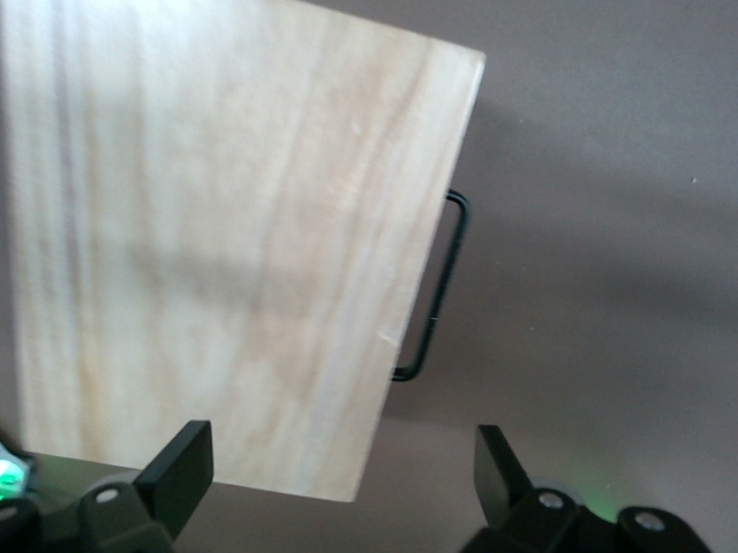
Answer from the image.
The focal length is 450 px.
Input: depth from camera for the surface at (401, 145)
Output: 26.2 centimeters
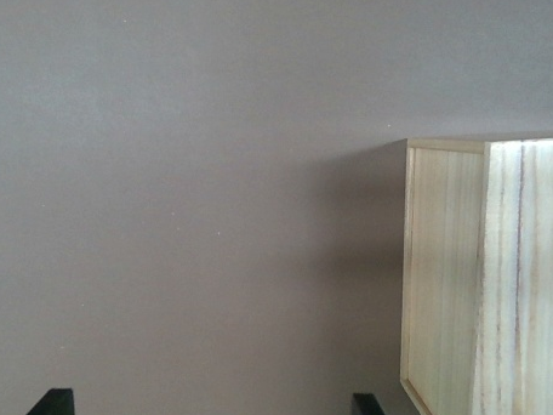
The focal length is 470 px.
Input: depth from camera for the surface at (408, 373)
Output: 66.5 centimeters
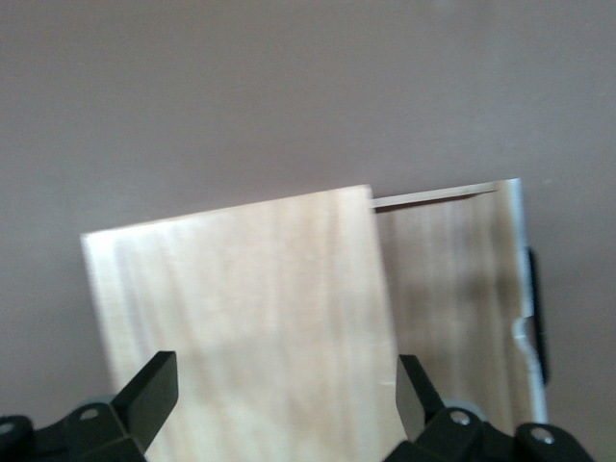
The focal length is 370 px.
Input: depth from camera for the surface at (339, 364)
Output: 33.9 centimeters
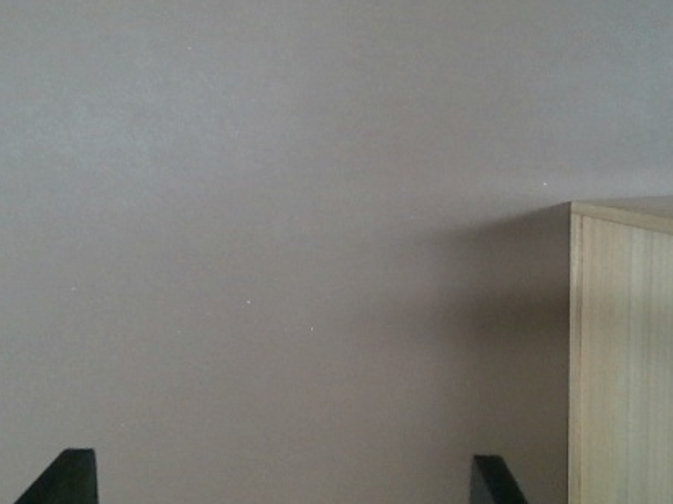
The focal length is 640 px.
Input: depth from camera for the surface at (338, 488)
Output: 64.6 centimeters
